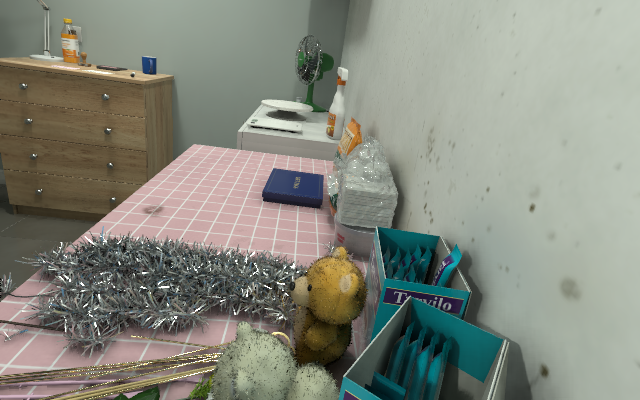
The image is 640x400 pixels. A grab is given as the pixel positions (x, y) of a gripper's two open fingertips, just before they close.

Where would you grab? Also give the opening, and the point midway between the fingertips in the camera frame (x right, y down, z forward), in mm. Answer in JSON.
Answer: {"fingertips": [[79, 360], [99, 330]], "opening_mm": 48, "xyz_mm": [-270, 169, 436]}

